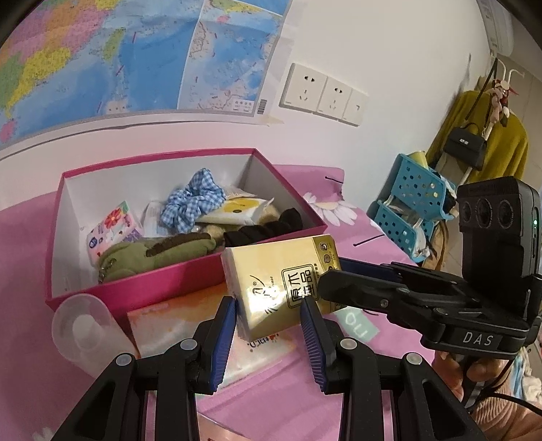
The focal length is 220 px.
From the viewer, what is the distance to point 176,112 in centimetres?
28.1

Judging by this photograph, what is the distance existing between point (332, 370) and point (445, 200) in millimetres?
847

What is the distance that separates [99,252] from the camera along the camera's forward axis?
19.4 cm

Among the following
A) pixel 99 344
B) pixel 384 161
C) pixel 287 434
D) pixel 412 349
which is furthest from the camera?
pixel 384 161

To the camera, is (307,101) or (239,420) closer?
(239,420)

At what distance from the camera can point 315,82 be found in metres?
0.359

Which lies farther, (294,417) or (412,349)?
(412,349)

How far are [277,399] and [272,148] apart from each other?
0.407 metres

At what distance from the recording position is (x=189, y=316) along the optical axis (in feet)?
0.528

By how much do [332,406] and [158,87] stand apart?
1.454 ft

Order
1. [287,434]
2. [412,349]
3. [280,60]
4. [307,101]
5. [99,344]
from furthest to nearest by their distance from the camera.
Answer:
[307,101]
[280,60]
[412,349]
[287,434]
[99,344]

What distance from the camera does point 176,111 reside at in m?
0.280

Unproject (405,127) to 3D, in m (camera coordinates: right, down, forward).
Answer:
(0.456, -0.333, 0.618)

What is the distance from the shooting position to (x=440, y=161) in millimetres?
849

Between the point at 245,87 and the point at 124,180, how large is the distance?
0.229m

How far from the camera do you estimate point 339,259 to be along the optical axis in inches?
6.03

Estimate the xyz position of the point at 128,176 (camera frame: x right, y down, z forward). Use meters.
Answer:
(-0.185, -0.063, 0.246)

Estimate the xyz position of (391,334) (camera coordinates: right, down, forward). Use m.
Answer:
(0.177, 0.160, 0.259)

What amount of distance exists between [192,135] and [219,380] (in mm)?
337

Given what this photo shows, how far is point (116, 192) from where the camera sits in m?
0.247

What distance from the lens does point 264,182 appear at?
0.329m

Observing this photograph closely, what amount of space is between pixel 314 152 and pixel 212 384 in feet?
1.620

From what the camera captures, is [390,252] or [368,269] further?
[390,252]
